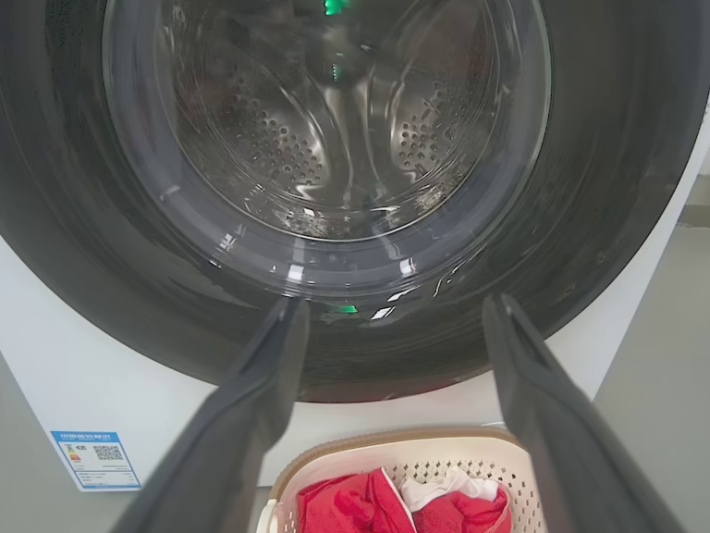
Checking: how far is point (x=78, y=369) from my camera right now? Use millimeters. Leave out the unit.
470
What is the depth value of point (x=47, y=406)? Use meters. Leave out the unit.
0.502
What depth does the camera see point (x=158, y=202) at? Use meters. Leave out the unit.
0.374
